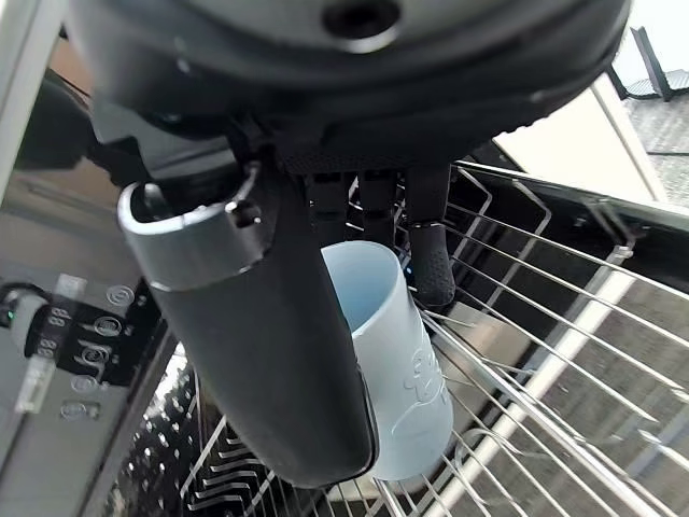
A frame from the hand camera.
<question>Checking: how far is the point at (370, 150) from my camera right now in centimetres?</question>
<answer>6.8</answer>
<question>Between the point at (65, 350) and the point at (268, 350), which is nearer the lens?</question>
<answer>point at (268, 350)</answer>
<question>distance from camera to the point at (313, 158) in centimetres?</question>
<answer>7.2</answer>
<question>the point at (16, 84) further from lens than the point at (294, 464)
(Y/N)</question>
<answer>Y.</answer>
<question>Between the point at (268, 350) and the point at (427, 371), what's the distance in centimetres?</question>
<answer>9.5</answer>
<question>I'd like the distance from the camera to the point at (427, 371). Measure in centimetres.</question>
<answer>14.0</answer>
